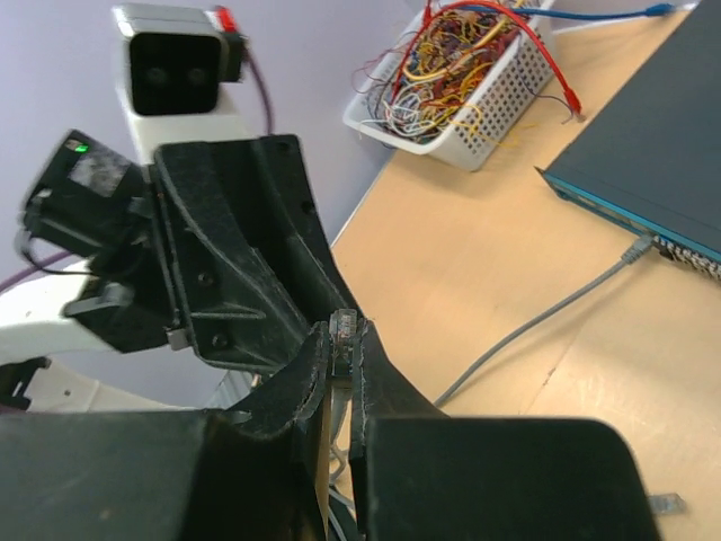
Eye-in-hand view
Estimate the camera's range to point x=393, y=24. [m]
about 0.820 metres
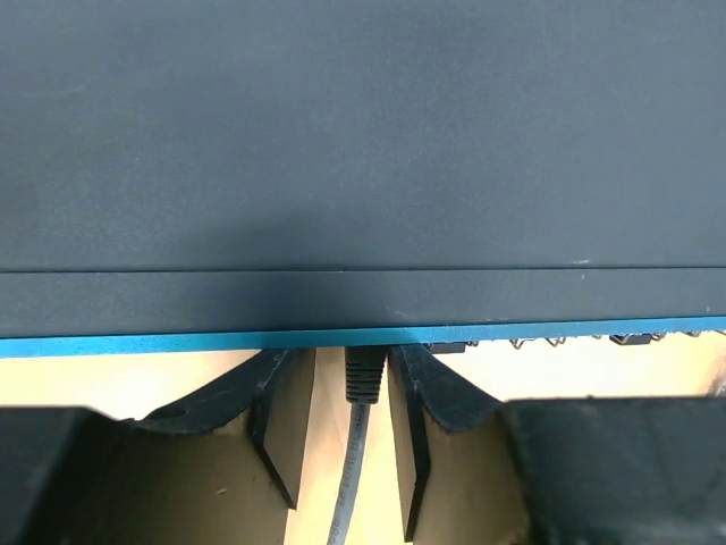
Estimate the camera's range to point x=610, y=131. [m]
about 0.108 metres
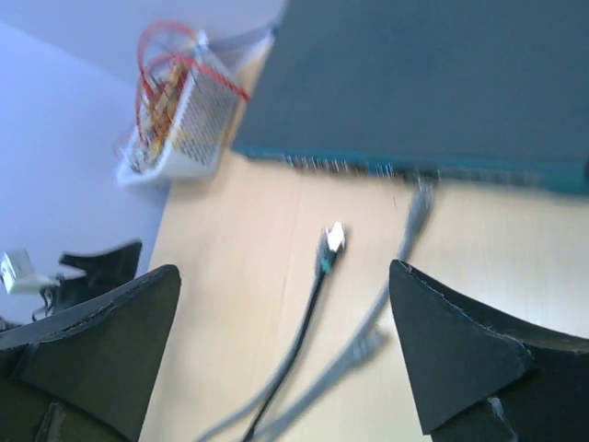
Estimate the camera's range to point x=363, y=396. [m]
about 0.282 metres
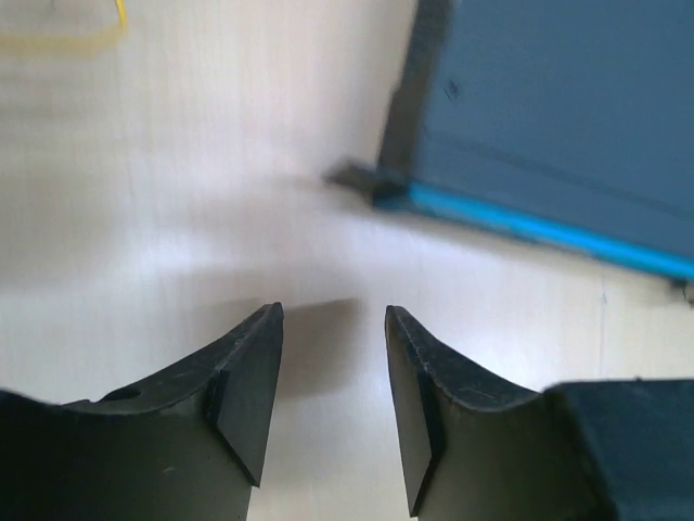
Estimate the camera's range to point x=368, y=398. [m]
about 0.168 metres
